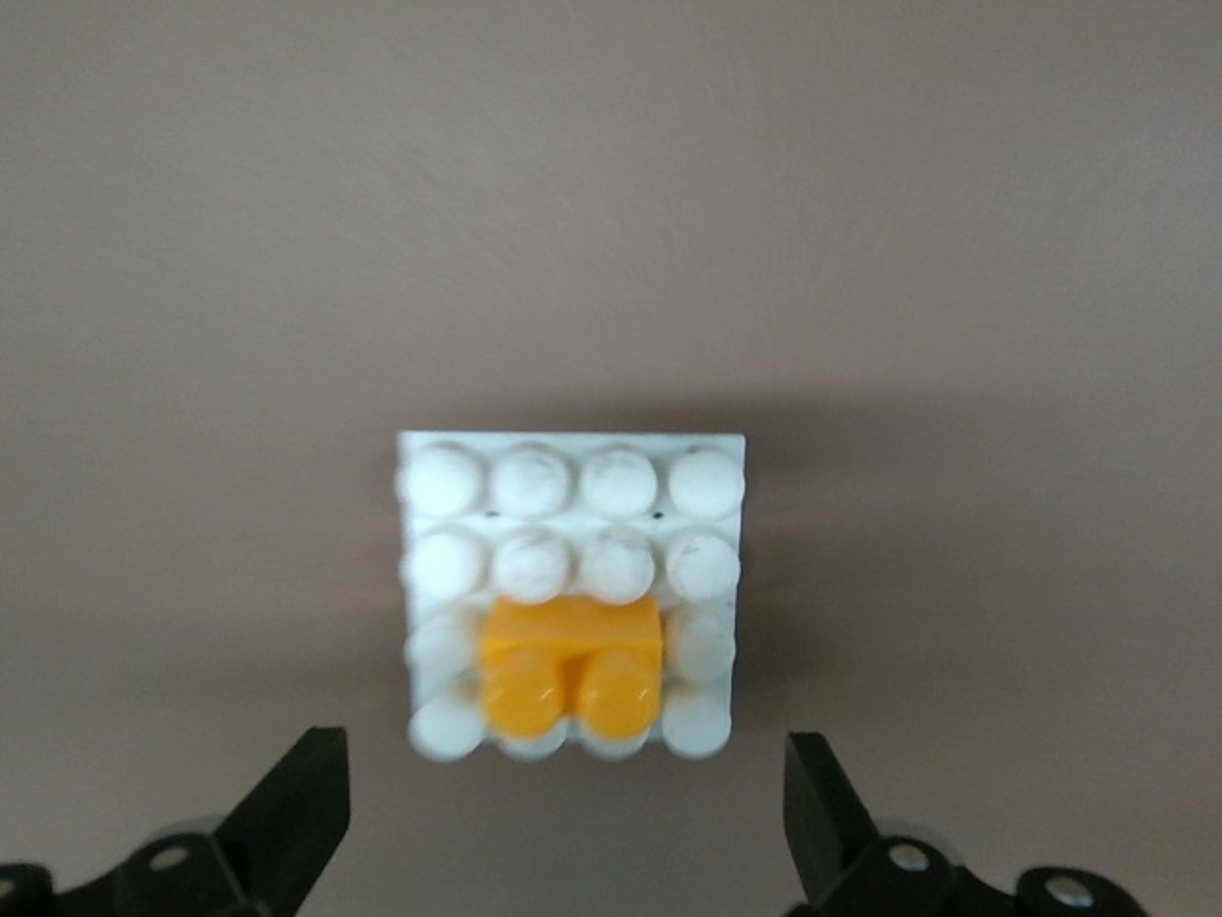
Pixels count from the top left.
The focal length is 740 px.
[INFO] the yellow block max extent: 2.4 inches
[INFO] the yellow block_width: 1.7 inches
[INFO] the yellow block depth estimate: 10.0 inches
